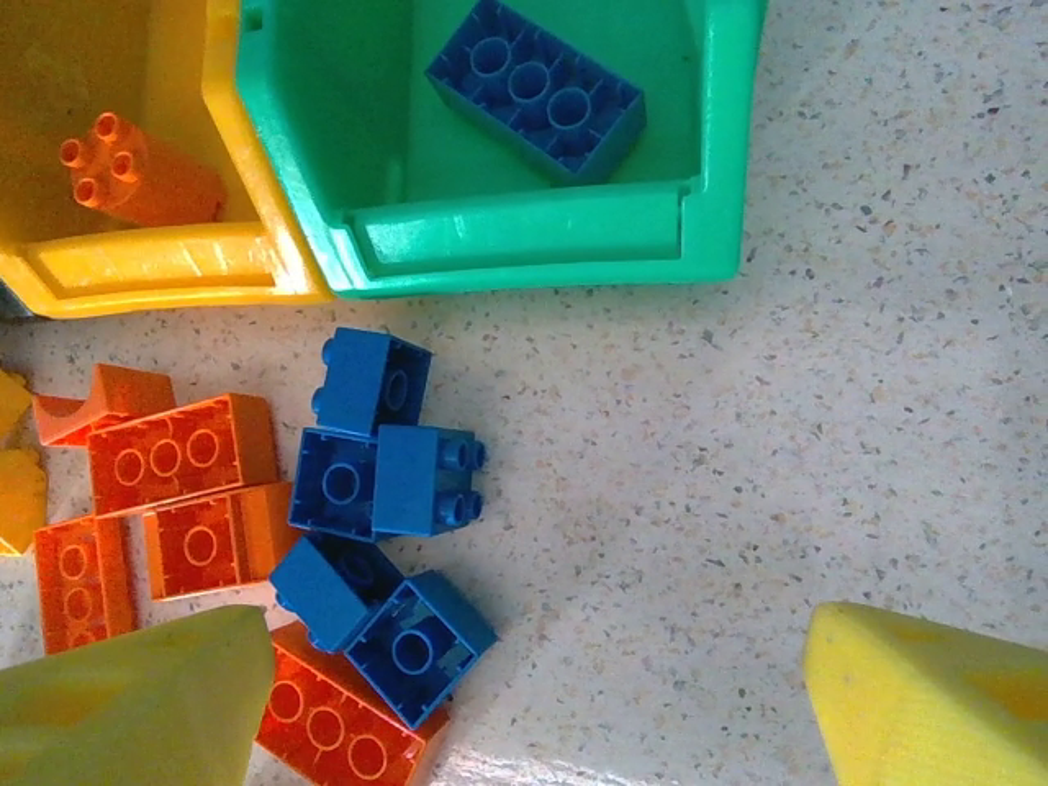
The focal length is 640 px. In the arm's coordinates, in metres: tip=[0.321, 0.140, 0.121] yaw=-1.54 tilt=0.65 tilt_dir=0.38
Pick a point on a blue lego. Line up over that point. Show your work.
Blue lego: pixel (526, 85)
Going straight down, the gripper lands at: (625, 560)
Gap right in the image ≈ -0.023 m
Gap up in the image ≈ 0.146 m
Image right, in the arm's axes = (cos(yaw), sin(yaw)) = (cos(-1.54), sin(-1.54)) = (0.031, -1.000)
Image up, in the arm's axes = (-sin(yaw), cos(yaw)) = (1.000, 0.031)
Move = gap right × image right + gap up × image up = -0.023 × (0.031, -1.000) + 0.146 × (1.000, 0.031) = (0.145, 0.028) m
New position = tip + move = (0.321, 0.140) + (0.145, 0.028) = (0.466, 0.168) m
Distance to move = √(0.145² + 0.028²) = 0.148 m
Lined up already (within 0.02 m)? 0.148 ≥ 0.02, so no
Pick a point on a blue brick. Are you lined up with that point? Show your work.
Blue brick: pixel (377, 375)
Going straight down, the gripper lands at: (625, 560)
Gap right in the image ≈ -0.068 m
Gap up in the image ≈ 0.056 m
Image right, in the arm's axes = (cos(yaw), sin(yaw)) = (cos(-1.54), sin(-1.54)) = (0.031, -1.000)
Image up, in the arm's axes = (-sin(yaw), cos(yaw)) = (1.000, 0.031)
Move = gap right × image right + gap up × image up = -0.068 × (0.031, -1.000) + 0.056 × (1.000, 0.031) = (0.054, 0.070) m
New position = tip + move = (0.321, 0.140) + (0.054, 0.070) = (0.375, 0.210) m
Distance to move = √(0.054² + 0.070²) = 0.088 m
Lined up (within 0.02 m)? 0.088 ≥ 0.02, so no
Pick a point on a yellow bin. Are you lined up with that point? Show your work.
Yellow bin: pixel (154, 61)
Going straight down, the gripper lands at: (625, 560)
Gap right in the image ≈ -0.184 m
Gap up in the image ≈ 0.198 m
Image right, in the arm's axes = (cos(yaw), sin(yaw)) = (cos(-1.54), sin(-1.54)) = (0.031, -1.000)
Image up, in the arm's axes = (-sin(yaw), cos(yaw)) = (1.000, 0.031)
Move = gap right × image right + gap up × image up = -0.184 × (0.031, -1.000) + 0.198 × (1.000, 0.031) = (0.192, 0.190) m
New position = tip + move = (0.321, 0.140) + (0.192, 0.190) = (0.513, 0.330) m
Distance to move = √(0.192² + 0.190²) = 0.270 m
Lined up (within 0.02 m)? 0.270 ≥ 0.02, so no
